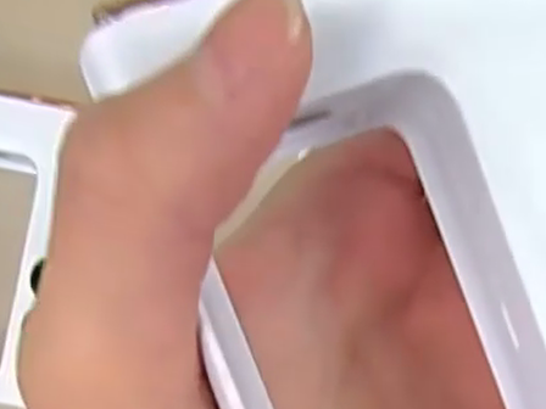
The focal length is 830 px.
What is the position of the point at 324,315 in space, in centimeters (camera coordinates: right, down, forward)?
(0.8, 1.8, 13.3)

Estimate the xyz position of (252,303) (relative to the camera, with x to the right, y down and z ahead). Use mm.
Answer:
(-3, 15, 127)

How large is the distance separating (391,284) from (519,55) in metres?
0.046

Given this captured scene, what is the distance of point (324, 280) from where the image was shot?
0.430 feet

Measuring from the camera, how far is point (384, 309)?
0.137 metres

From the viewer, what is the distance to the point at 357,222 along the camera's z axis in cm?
13.1

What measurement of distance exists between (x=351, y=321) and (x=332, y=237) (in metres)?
0.015

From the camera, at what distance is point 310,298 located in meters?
0.131

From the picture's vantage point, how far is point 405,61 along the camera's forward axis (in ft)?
0.342

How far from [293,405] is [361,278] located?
2.3cm

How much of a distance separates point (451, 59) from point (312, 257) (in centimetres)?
4.0

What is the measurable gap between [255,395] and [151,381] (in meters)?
0.024

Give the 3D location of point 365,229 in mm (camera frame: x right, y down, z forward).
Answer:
(15, 4, 132)

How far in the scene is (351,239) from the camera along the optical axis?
5.17 inches

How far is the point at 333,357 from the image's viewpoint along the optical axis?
13.5 cm

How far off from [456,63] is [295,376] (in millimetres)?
55

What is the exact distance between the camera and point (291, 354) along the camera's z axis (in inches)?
5.12

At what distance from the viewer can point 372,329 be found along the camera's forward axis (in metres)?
0.138
